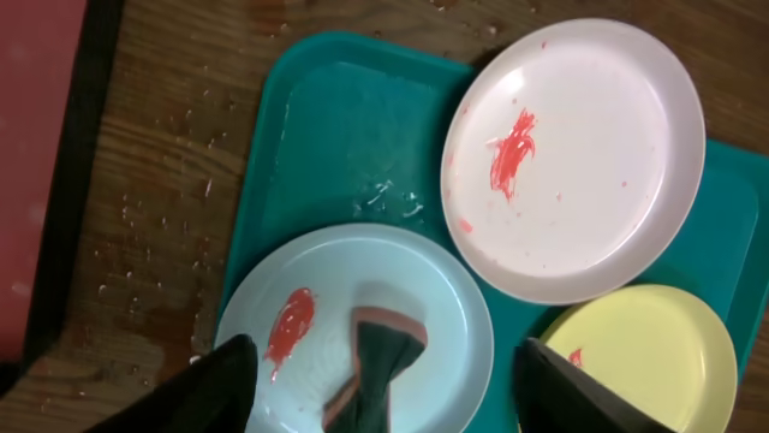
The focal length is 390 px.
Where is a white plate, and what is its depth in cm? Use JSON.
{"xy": [561, 227], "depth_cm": 28.7}
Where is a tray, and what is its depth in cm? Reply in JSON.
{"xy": [362, 95], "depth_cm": 25.6}
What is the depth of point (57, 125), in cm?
23.0
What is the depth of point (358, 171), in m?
0.26
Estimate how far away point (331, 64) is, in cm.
24.9
